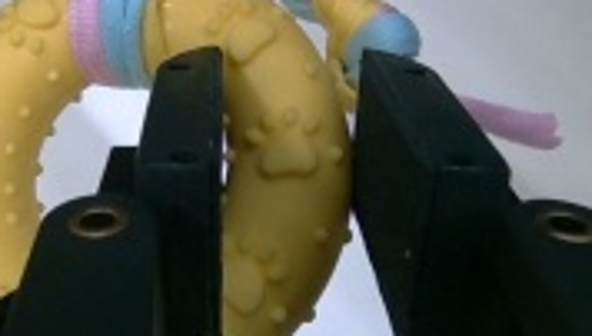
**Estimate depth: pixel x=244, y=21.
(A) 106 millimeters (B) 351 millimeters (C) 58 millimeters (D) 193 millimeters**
A

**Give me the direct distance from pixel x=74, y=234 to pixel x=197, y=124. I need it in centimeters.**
2.0 centimeters

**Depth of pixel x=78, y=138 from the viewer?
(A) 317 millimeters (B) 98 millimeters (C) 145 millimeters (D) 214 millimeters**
A

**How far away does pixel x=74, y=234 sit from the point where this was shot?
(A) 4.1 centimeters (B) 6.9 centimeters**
B

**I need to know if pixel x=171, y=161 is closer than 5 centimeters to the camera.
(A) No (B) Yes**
A

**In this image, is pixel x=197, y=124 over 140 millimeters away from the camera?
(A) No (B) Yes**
A

